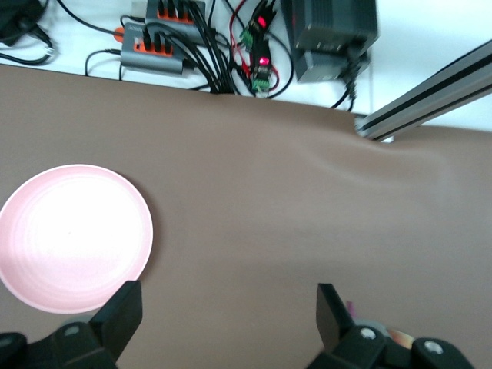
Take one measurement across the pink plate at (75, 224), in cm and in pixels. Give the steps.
Actual size ≈ 19.7 cm
Edges: (76, 164), (76, 312)
Apparent size = 312 - 164 = 148 px
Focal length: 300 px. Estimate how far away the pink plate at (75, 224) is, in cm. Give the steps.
Distance from the camera = focal length × actual size / apparent size = 300 × 19.7 / 148 = 39.9 cm
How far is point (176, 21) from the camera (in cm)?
47.6
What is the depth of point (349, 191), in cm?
51.4
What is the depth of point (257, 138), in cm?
49.3
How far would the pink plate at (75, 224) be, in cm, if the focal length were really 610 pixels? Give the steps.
Distance from the camera = focal length × actual size / apparent size = 610 × 19.7 / 148 = 81.2 cm
